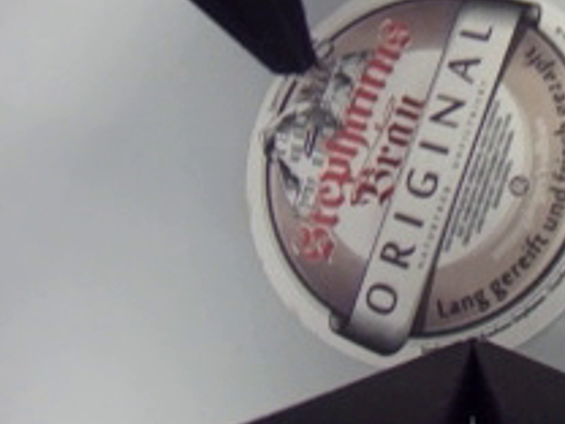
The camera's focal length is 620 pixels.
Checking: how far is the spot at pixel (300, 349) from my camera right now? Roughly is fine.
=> around 17 centimeters
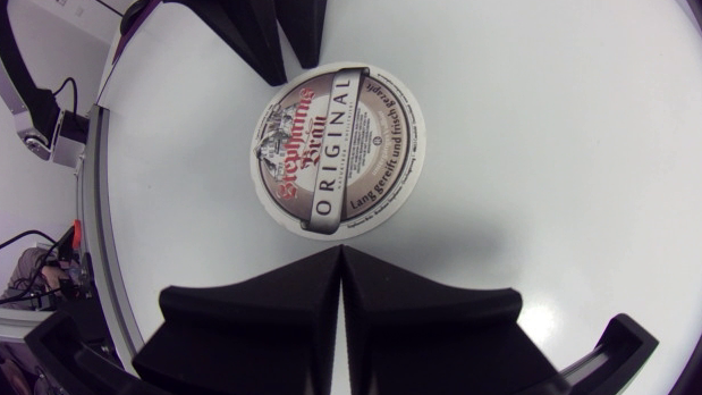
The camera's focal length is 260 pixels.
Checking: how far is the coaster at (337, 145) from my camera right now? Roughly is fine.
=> around 14 centimeters
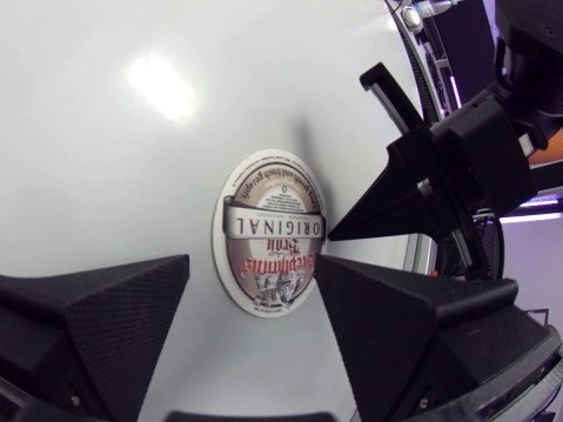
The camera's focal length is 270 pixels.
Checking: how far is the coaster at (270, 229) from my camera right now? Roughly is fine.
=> around 15 centimeters
